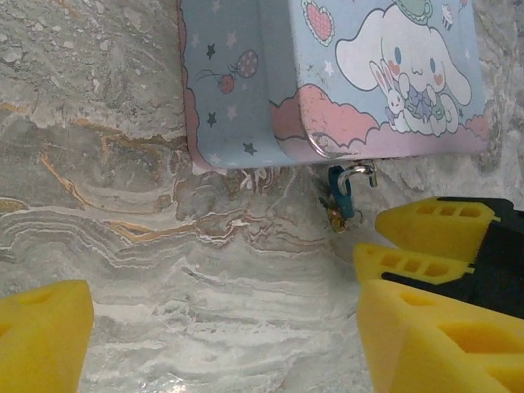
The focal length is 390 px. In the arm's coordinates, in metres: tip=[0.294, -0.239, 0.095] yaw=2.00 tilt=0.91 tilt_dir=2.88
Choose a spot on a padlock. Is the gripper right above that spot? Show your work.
Padlock: at (340, 194)
Going straight down, the gripper lands at: (98, 275)
Offset right in the image ≈ 0.147 m
Offset up in the image ≈ 0.040 m
Image right, in the arm's axes = (cos(yaw), sin(yaw)) = (cos(2.00), sin(2.00)) = (-0.416, 0.909)
Image up, in the arm's axes = (-sin(yaw), cos(yaw)) = (-0.909, -0.416)
Move = offset right * image right + offset up * image up = 0.147 * (-0.416, 0.909) + 0.040 * (-0.909, -0.416) = (-0.098, 0.117) m
Goal = tip + move = (0.294, -0.239) + (-0.098, 0.117) = (0.196, -0.122) m
Length of the move = sqrt((-0.098)^2 + 0.117^2) = 0.153 m
Lined up (within 0.02 m)? 0.153 >= 0.02, so no
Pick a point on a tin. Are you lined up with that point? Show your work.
Tin: at (333, 36)
Going straight down, the gripper lands at: (98, 275)
Offset right in the image ≈ 0.055 m
Offset up in the image ≈ 0.088 m
Image right, in the arm's axes = (cos(yaw), sin(yaw)) = (cos(2.00), sin(2.00)) = (-0.416, 0.909)
Image up, in the arm's axes = (-sin(yaw), cos(yaw)) = (-0.909, -0.416)
Move = offset right * image right + offset up * image up = 0.055 * (-0.416, 0.909) + 0.088 * (-0.909, -0.416) = (-0.103, 0.013) m
Goal = tip + move = (0.294, -0.239) + (-0.103, 0.013) = (0.191, -0.226) m
Length of the move = sqrt((-0.103)^2 + 0.013^2) = 0.104 m
Lined up (within 0.02 m)? 0.104 >= 0.02, so no
